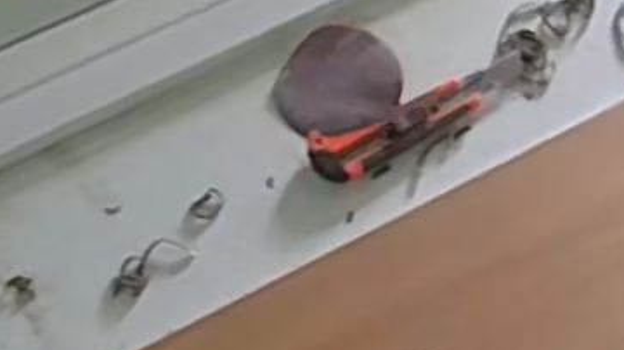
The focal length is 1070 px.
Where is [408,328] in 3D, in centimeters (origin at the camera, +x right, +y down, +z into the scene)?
(6.7, 10.7, 74.2)

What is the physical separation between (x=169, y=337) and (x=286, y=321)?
0.081 metres

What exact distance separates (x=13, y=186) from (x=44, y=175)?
24mm

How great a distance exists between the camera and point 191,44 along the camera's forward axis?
843mm

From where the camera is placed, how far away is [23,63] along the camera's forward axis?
0.832 meters

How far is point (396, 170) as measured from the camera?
0.794m

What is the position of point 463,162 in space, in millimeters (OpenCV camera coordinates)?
(113, -10, 798)

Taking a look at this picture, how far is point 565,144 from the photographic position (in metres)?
0.800

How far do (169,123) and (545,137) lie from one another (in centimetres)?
28.4

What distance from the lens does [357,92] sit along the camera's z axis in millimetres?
827

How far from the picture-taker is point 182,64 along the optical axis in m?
0.840

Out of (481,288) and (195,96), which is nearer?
(481,288)

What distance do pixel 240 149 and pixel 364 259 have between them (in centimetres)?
12.7

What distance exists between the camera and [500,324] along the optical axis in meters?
0.742

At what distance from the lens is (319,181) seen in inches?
31.02

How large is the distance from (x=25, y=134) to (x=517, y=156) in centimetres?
36.8

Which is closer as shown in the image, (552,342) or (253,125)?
(552,342)

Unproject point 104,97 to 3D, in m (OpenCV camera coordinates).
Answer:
(-0.158, -0.059, 0.824)

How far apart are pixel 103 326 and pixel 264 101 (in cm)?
21.0

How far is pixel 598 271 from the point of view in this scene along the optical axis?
0.749 m
